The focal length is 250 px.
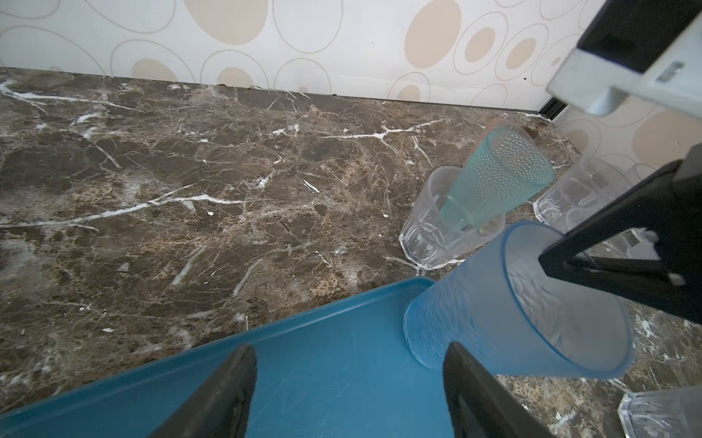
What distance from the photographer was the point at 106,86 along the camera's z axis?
0.32m

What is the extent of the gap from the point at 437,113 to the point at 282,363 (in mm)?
482

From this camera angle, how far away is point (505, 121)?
545mm

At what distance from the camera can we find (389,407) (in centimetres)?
21.1

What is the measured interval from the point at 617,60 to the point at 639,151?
66.1 centimetres

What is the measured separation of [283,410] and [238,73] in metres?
0.44

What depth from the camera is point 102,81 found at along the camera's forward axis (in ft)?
1.07

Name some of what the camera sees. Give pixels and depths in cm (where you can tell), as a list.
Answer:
- clear faceted glass [429, 231]
- tall grey-blue glass [509, 303]
- teal-green glass [505, 178]
- teal-blue tray [323, 364]: 21.6 cm

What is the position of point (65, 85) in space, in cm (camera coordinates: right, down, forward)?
(-35.3, -15.6, 30.7)

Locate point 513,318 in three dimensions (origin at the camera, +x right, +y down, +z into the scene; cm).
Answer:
(8.5, 4.8, 12.7)

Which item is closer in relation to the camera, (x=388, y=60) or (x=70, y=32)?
(x=70, y=32)

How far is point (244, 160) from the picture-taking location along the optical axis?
0.32 meters

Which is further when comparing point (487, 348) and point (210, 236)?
point (210, 236)

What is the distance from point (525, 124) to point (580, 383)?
1.632ft

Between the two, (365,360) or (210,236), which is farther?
(210,236)

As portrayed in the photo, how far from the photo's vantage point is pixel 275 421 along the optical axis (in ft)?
0.62

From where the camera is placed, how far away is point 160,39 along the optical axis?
13.45 inches

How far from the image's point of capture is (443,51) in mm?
470
